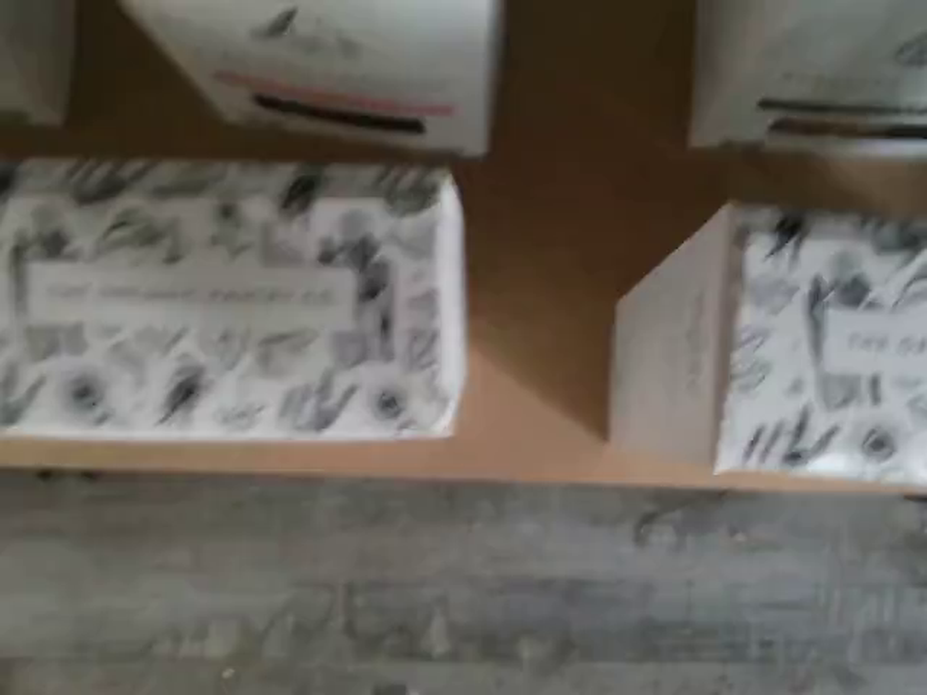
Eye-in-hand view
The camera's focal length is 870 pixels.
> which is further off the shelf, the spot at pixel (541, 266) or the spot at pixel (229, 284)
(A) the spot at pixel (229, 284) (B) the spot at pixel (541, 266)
(A) the spot at pixel (229, 284)
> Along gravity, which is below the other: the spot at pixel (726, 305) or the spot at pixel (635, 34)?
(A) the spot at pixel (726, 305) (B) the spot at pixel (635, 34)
(B) the spot at pixel (635, 34)
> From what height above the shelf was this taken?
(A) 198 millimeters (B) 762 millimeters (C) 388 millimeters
(C) 388 millimeters
